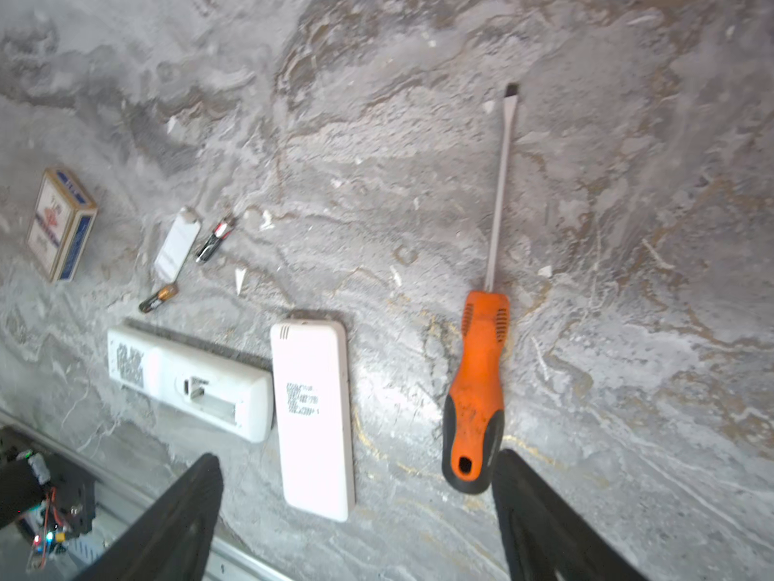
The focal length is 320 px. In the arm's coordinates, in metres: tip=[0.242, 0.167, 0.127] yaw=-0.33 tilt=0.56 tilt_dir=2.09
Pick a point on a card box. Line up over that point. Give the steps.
Card box: pixel (60, 224)
Where the gripper would land: (429, 354)
Gap right in the picture ≈ -0.346 m
Gap up in the picture ≈ 0.081 m
Picture right, in the arm's axes = (cos(yaw), sin(yaw)) = (cos(-0.33), sin(-0.33)) = (0.946, -0.324)
Picture up, in the arm's axes = (-sin(yaw), cos(yaw)) = (0.324, 0.946)
Move = gap right × picture right + gap up × picture up = -0.346 × (0.946, -0.324) + 0.081 × (0.324, 0.946) = (-0.301, 0.189) m
Target = tip + move = (0.242, 0.167) + (-0.301, 0.189) = (-0.059, 0.356) m
Length of the move = √((-0.301)² + 0.189²) = 0.355 m
Lined up already (within 0.02 m)? 0.355 ≥ 0.02, so no
